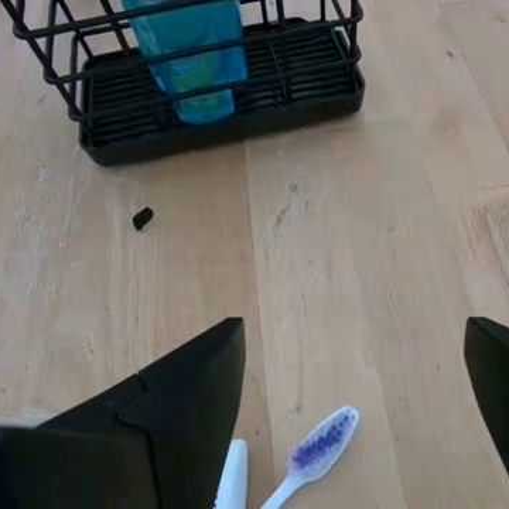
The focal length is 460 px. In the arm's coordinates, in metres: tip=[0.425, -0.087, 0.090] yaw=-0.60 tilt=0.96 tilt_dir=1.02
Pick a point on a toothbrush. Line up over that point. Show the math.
Toothbrush: pixel (316, 454)
Where the gripper would land: (350, 414)
Gap right in the image ≈ -0.012 m
Gap up in the image ≈ -0.014 m
Image right, in the arm's axes = (cos(yaw), sin(yaw)) = (cos(-0.60), sin(-0.60)) = (0.825, -0.565)
Image up, in the arm's axes = (-sin(yaw), cos(yaw)) = (0.565, 0.825)
Move = gap right · image right + gap up · image up = -0.012 · (0.825, -0.565) + (-0.014) · (0.565, 0.825) = (-0.018, -0.005) m
Goal = tip + move = (0.425, -0.087) + (-0.018, -0.005) = (0.407, -0.092) m
Length of the move = √((-0.018)² + (-0.005)²) = 0.019 m
Lined up before moving (within 0.02 m)? 0.019 < 0.02, so yes
